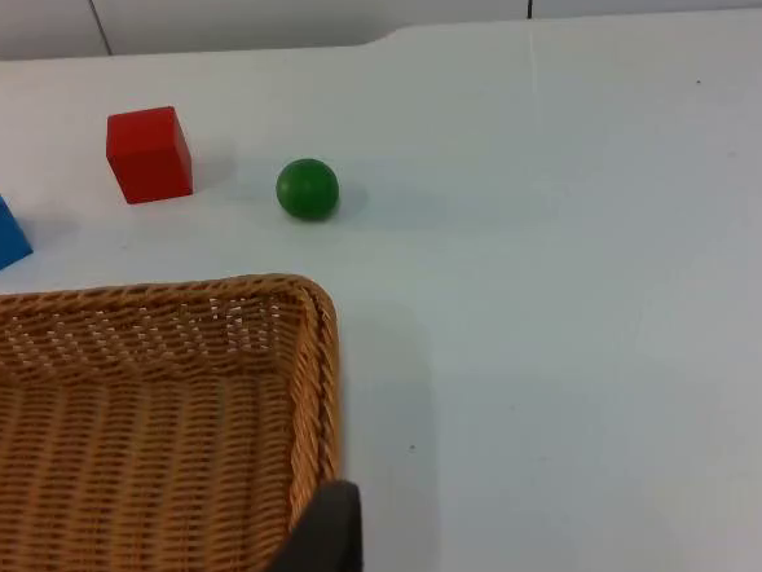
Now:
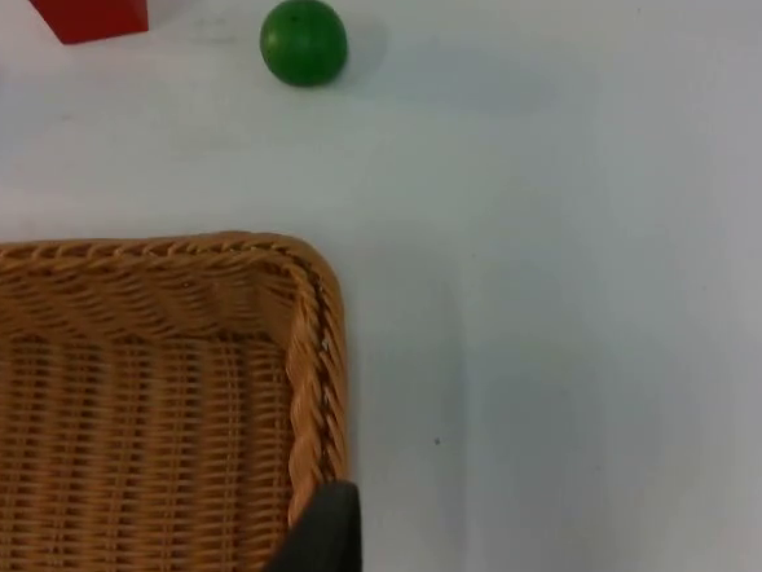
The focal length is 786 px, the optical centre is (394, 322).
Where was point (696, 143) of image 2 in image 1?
[599, 245]
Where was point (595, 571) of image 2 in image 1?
[548, 534]
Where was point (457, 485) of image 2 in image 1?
[430, 477]
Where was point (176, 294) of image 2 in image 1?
[208, 328]
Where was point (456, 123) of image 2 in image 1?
[420, 240]
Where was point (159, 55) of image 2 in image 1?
[199, 208]
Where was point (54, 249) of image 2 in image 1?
[120, 291]
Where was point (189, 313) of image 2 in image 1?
[215, 349]
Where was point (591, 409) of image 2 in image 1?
[536, 418]
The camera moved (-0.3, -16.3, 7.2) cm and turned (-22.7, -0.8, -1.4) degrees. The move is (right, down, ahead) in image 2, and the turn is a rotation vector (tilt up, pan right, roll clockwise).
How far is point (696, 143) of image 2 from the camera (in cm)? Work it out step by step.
Same point in image 1: (599, 245)
Lens distortion: small
Without the rotation = (599, 245) rotated by (22.7, 0.8, 1.4) degrees = (644, -96)
Parallax in y = -96 − 143 = -239 px
Pixels from centre = -96 − 322 = -418 px
Depth = (focal length × move down − pixels from centre × move ahead) ÷ parallax = (786 × (-16.3) − (-418) × 7.2) ÷ (-239) = (-12811.8 − (-3009.6)) ÷ (-239) = -9802.2 ÷ (-239) = 41.0 cm
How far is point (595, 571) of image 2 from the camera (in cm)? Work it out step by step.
Same point in image 1: (548, 534)
Lens distortion: small
Without the rotation = (548, 534) rotated by (22.7, 0.8, 1.4) degrees = (554, 221)
Parallax in y = 221 − 571 = -350 px
Pixels from centre = 221 − 322 = -101 px
Depth = (focal length × move down − pixels from centre × move ahead) ÷ parallax = (786 × (-16.3) − (-101) × 7.2) ÷ (-350) = (-12811.8 − (-727.2)) ÷ (-350) = -12084.6 ÷ (-350) = 34.5 cm
